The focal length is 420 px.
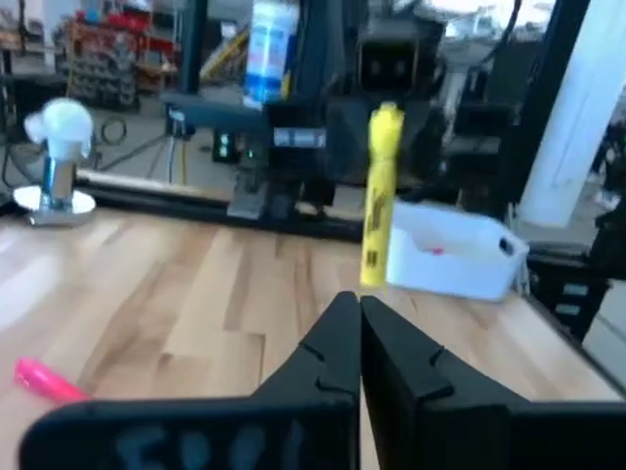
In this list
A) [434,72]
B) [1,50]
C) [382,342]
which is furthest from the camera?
[1,50]

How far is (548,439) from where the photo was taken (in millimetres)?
36

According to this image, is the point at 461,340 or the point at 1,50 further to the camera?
the point at 1,50

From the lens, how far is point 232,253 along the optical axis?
56.7cm

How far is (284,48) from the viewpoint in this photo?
88.2 centimetres

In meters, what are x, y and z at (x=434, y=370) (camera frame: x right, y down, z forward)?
(0.019, 0.021, 0.066)

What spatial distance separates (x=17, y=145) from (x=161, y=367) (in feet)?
11.734

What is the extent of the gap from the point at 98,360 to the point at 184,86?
792mm

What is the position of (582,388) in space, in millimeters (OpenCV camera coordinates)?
(270, 153, 410)

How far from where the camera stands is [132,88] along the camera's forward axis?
464.7 centimetres

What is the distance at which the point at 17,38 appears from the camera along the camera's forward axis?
3.621 metres

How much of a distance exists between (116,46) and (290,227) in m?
4.682

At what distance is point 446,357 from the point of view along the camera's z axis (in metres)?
0.071

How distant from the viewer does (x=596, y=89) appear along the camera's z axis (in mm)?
3359

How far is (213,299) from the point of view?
45.1 centimetres

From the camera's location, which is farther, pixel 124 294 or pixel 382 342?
pixel 124 294

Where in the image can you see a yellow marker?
(377,196)

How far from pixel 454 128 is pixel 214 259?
34.3 centimetres
